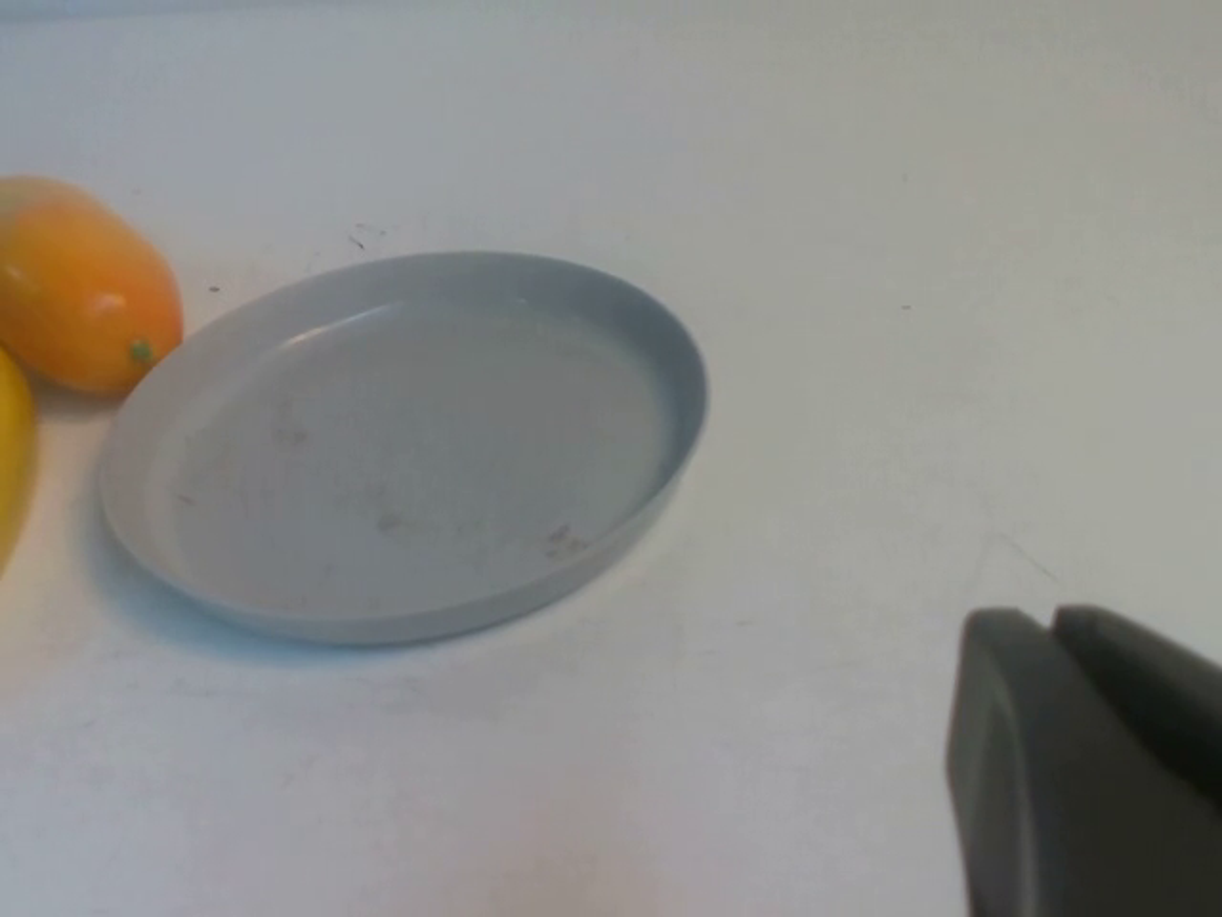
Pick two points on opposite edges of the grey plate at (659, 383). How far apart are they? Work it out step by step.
Physical size ≈ 19.3 cm
Edge pixels: (99, 508), (707, 394)
Size in pixels = √((707 - 99)² + (508 - 394)²) = 619 px
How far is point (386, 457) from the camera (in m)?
0.387
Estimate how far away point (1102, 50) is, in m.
0.585
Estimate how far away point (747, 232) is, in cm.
48.2
